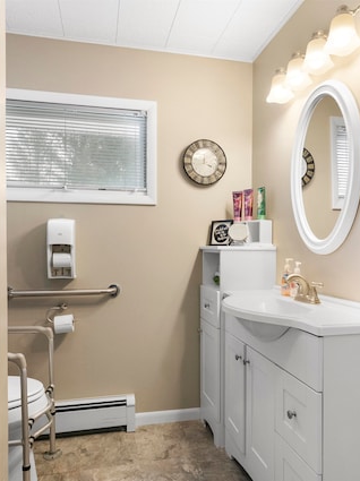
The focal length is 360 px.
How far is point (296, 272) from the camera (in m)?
1.916
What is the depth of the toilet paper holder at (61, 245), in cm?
225.8
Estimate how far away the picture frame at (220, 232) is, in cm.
252.0
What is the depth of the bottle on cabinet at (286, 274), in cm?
197.2
